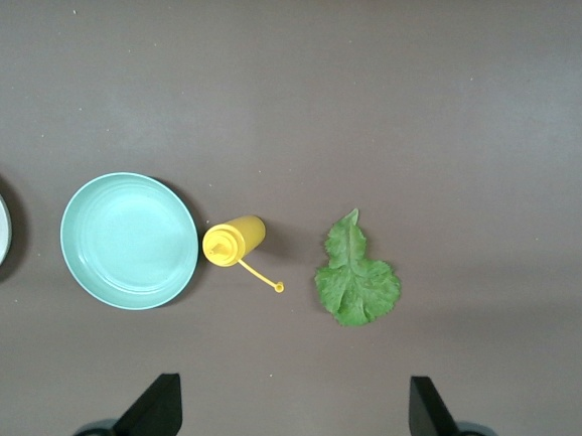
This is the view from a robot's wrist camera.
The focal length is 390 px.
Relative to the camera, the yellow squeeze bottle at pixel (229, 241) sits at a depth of 418mm.
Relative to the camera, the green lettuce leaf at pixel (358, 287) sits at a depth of 566mm.
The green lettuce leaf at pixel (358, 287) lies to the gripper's right.
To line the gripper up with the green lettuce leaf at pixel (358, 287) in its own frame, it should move 64mm to the right and 51mm down.
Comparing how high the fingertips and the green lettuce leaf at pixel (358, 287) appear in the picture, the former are lower.
